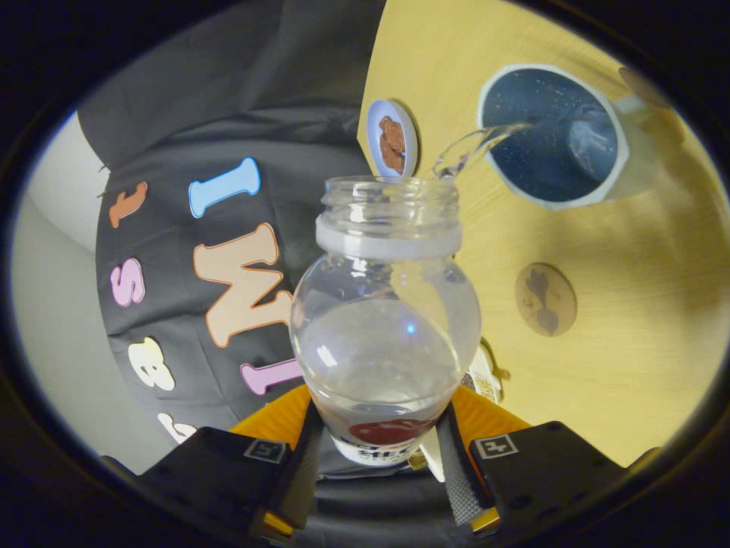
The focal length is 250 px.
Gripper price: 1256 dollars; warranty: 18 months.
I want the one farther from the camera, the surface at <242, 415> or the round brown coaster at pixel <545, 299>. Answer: the surface at <242, 415>
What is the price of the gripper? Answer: The gripper's price is 1256 dollars.
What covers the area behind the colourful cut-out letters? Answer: A black cloth-like sheet is behind the letters.
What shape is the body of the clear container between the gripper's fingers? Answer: It is rounded and bulbous, with a narrower threaded neck.
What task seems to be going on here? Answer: Water seems to be being poured between a clear bottle held by the gripper and a dark-lined cup.
